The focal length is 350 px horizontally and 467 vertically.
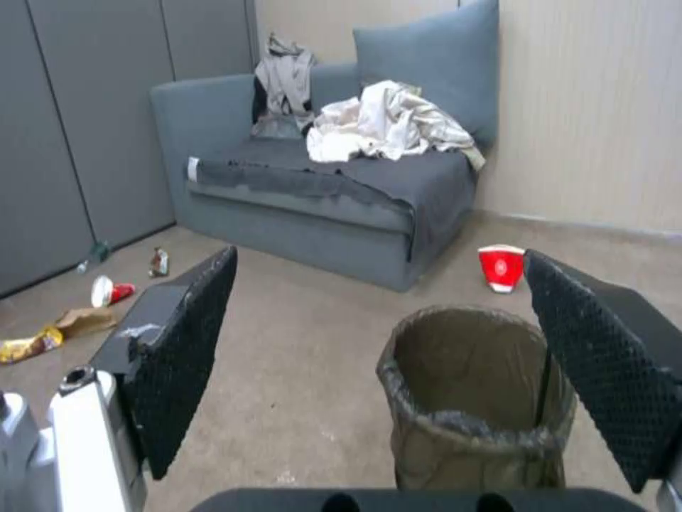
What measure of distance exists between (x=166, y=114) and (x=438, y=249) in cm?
136.4

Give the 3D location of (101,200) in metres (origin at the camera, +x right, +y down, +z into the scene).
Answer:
(-1.140, -0.207, 1.647)

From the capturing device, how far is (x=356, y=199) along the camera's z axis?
1.15m

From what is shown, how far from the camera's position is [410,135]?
4.566 feet

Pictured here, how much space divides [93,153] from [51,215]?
0.877 feet

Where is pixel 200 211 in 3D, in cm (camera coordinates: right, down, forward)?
(-70.4, -17.5, 174.3)

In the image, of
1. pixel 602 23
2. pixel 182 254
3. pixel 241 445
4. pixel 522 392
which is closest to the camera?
pixel 522 392

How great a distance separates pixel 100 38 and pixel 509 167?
1892 millimetres

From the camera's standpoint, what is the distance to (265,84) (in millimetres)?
1986

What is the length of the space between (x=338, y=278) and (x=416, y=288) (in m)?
0.28

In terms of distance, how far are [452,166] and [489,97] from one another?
380 millimetres

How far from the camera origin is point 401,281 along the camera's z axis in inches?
45.58

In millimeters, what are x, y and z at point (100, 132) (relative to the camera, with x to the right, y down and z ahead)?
(-1117, -435, 1602)

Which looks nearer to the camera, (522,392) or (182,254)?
(522,392)

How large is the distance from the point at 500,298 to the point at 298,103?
129.4 centimetres

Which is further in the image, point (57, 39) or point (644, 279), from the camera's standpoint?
point (57, 39)

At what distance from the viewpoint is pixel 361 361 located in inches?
36.37

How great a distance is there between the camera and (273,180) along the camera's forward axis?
4.435ft

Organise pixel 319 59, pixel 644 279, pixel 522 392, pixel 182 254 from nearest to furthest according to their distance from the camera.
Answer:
pixel 522 392
pixel 644 279
pixel 182 254
pixel 319 59

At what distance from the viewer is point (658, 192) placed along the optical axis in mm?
1328

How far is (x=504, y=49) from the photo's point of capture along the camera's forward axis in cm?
146.4

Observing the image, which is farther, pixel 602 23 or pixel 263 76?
pixel 263 76

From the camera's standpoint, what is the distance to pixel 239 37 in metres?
2.09
